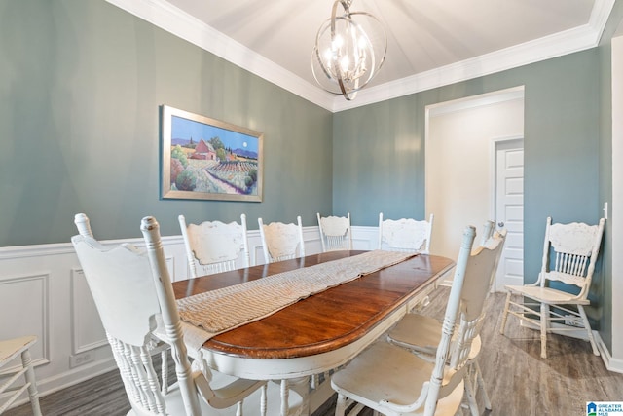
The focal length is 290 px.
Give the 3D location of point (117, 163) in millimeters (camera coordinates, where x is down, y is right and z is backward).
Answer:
(-326, -1415, -2090)

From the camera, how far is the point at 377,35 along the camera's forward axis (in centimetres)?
278

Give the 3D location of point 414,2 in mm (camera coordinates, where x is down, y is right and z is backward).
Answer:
(-1618, 809, -2260)

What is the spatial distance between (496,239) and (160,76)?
257cm

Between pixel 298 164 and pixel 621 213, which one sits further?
pixel 298 164

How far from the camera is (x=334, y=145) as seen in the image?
14.1 feet

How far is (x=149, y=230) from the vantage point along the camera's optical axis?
592 millimetres

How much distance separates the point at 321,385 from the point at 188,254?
3.41 ft

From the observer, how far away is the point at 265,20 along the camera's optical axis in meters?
2.52

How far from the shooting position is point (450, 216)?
14.9 feet

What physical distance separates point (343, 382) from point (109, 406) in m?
1.46

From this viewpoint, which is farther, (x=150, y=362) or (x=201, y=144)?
(x=201, y=144)

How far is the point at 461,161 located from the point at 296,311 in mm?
4280

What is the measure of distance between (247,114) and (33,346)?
2.46 metres

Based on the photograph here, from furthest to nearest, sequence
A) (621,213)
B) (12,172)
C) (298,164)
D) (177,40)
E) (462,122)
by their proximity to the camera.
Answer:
1. (462,122)
2. (298,164)
3. (177,40)
4. (621,213)
5. (12,172)

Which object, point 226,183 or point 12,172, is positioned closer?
point 12,172

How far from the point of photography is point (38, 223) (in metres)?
1.75

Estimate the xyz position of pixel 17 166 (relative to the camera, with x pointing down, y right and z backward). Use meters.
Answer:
(-0.24, -1.72, -1.68)

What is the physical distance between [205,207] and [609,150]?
327 centimetres

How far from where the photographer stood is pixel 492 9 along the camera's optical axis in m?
2.35

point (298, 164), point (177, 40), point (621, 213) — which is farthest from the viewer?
point (298, 164)

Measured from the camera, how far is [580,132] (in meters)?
2.65

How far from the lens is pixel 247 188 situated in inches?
119
